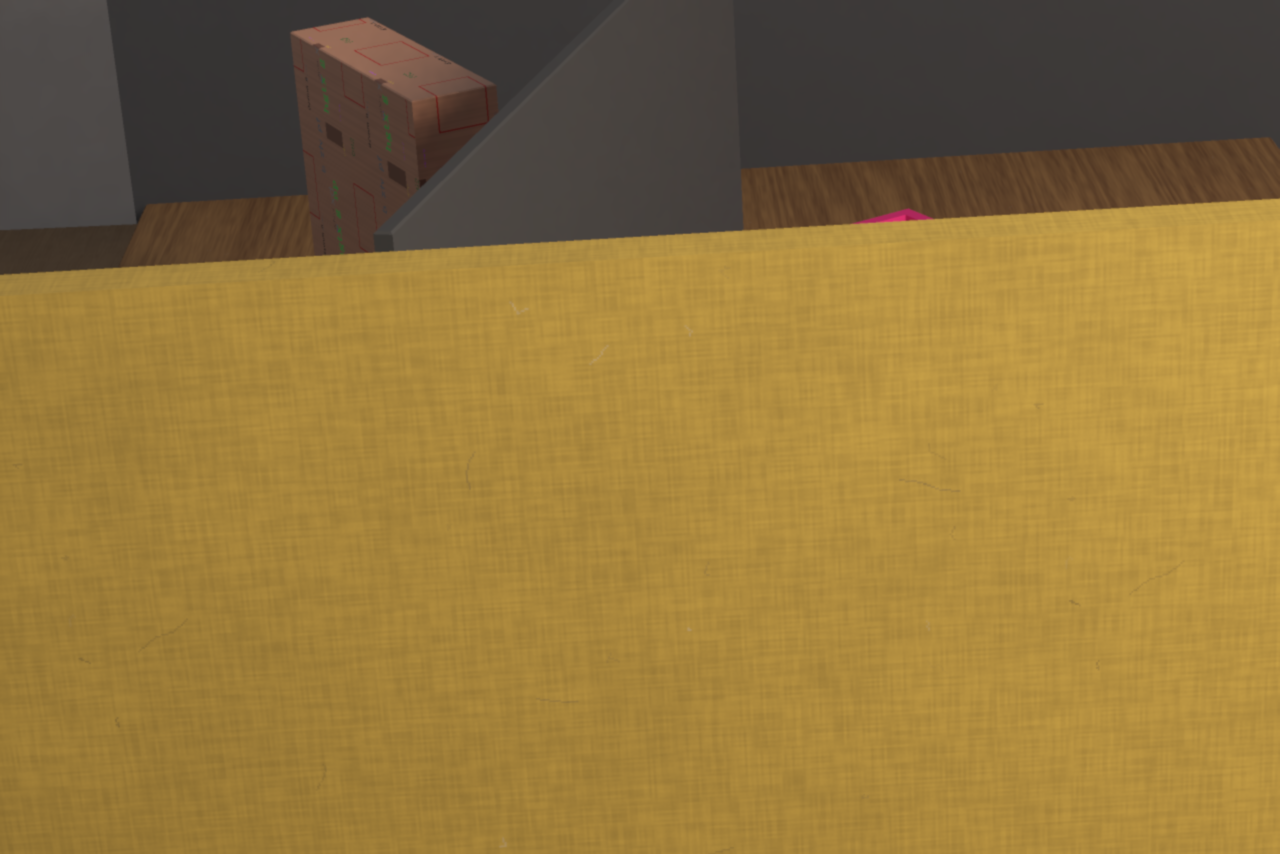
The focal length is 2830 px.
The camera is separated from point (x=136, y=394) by 3.0 feet.
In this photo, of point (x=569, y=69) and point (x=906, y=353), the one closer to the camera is point (x=906, y=353).
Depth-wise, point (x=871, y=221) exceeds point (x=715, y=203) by 2.1 feet.
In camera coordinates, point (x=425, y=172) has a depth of 5.8 feet.
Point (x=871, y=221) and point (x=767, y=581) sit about 4.4 feet from each other.
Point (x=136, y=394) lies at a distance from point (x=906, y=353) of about 0.8 feet.
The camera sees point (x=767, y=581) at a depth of 3.1 feet.
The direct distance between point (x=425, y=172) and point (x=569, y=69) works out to 1.5 feet.
